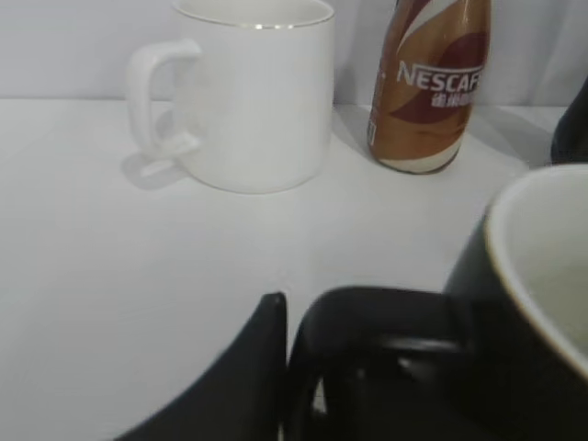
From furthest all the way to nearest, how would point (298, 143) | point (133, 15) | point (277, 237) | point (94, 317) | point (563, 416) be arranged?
point (133, 15) > point (298, 143) > point (277, 237) > point (94, 317) > point (563, 416)

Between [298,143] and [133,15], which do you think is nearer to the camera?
[298,143]

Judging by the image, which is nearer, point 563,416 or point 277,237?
point 563,416

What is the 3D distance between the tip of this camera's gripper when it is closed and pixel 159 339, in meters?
0.065

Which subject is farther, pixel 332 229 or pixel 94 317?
pixel 332 229

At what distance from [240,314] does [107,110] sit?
0.207 metres

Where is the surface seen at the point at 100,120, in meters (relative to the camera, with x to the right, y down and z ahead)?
(-0.127, -0.055, 0.298)

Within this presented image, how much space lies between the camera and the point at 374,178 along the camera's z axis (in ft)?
0.865

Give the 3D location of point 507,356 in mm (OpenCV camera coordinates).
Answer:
(33, 24, 71)

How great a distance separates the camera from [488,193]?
10.18 inches

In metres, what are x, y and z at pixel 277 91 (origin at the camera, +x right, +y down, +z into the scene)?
(-0.008, -0.054, 0.215)

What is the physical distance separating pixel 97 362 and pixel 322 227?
11.3cm

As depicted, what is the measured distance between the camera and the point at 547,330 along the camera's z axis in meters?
0.065

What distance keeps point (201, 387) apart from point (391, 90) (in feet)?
0.698

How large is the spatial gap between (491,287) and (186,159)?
19.2 cm

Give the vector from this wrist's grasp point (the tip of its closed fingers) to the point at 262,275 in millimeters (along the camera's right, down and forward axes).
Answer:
(-16, -6, 70)

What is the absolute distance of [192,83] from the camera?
21.5 centimetres

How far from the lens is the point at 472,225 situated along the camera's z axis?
0.758ft

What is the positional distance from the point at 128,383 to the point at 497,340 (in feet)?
0.382

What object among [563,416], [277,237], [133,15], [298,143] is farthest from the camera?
[133,15]

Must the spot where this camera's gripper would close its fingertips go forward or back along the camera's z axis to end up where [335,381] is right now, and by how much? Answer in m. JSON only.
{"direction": "back", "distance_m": 0.036}

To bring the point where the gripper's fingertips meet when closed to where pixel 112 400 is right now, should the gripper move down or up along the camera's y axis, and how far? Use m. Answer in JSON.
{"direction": "down", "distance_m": 0.024}

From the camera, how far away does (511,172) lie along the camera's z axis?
0.921 feet

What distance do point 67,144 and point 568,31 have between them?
0.366 metres

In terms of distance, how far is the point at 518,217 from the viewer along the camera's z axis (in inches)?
3.94

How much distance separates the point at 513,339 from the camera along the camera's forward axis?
0.070 meters

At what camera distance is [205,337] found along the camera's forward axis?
0.161 metres
